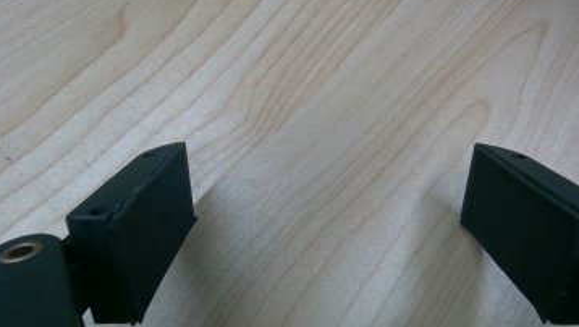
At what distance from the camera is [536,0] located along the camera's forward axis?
0.140 metres

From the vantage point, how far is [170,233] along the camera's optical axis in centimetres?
7.9

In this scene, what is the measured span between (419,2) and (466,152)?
0.069 meters

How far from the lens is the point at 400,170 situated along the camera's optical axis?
109 millimetres

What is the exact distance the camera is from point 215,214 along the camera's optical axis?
104mm

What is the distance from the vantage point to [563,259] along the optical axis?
0.064 meters

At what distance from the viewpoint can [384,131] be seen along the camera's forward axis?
0.115 m

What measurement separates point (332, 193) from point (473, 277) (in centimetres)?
4.5

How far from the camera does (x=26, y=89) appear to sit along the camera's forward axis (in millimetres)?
125

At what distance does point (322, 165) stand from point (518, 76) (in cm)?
8.0

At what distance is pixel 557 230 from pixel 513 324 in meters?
0.038

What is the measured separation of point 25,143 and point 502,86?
0.534ft

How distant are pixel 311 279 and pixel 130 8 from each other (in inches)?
4.92

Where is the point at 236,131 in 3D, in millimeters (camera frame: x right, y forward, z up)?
(-17, 116, 10)

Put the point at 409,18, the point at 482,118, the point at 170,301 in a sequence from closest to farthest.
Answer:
the point at 170,301, the point at 482,118, the point at 409,18

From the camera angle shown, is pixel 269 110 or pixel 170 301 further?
pixel 269 110

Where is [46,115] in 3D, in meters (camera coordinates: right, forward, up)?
(-0.082, 0.120, 0.016)

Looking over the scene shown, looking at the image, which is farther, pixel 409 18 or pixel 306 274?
pixel 409 18

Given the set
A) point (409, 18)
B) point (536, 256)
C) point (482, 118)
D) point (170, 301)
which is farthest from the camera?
point (409, 18)

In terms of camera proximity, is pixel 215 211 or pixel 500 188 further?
pixel 215 211

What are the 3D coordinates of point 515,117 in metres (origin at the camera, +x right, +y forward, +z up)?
(0.077, 0.116, 0.016)

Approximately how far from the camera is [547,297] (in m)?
0.068

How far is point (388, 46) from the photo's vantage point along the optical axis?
0.130m
